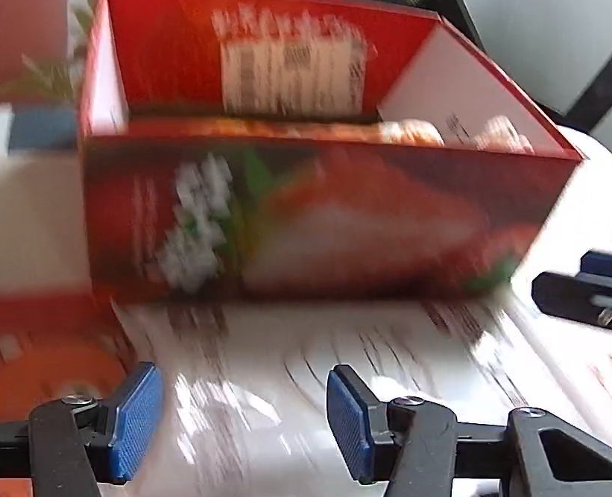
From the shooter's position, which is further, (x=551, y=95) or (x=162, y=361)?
(x=551, y=95)

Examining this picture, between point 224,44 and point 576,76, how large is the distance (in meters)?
0.983

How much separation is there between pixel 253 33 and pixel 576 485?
444mm

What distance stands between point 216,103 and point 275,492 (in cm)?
35.1

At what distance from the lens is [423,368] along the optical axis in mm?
310

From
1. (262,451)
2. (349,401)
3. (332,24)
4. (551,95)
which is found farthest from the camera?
(551,95)

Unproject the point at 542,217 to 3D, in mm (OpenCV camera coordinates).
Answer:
(164, -20, 360)

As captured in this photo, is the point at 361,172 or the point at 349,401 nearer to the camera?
the point at 349,401

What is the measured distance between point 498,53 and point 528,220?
104.0cm

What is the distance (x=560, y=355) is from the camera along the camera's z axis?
1.163 ft

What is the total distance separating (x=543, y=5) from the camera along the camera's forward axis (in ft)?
3.621

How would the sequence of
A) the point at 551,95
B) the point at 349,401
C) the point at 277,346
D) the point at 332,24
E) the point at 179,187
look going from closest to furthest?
the point at 349,401, the point at 179,187, the point at 277,346, the point at 332,24, the point at 551,95

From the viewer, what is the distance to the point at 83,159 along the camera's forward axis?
24.6cm

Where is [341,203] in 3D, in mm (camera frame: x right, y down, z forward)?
(19, -24, 304)

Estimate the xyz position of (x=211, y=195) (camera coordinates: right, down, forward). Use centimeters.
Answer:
(-4.8, -2.7, 27.9)

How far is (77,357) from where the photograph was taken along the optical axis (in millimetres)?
295

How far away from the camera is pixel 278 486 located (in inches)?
9.42

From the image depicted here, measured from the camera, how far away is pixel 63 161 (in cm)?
41.6

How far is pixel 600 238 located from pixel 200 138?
432 millimetres

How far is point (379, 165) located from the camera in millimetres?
291

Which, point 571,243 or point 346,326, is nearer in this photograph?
point 346,326

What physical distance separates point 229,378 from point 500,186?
0.196 m

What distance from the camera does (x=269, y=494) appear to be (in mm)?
237
